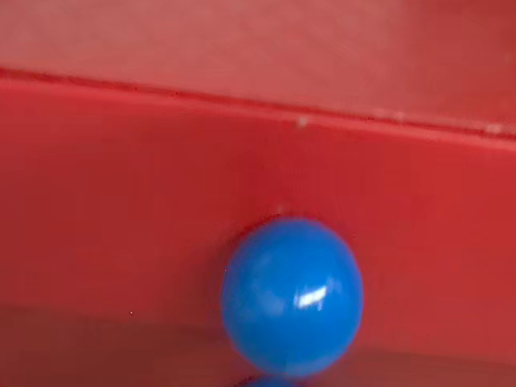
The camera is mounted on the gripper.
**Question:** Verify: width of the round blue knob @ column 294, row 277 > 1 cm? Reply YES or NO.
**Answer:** YES

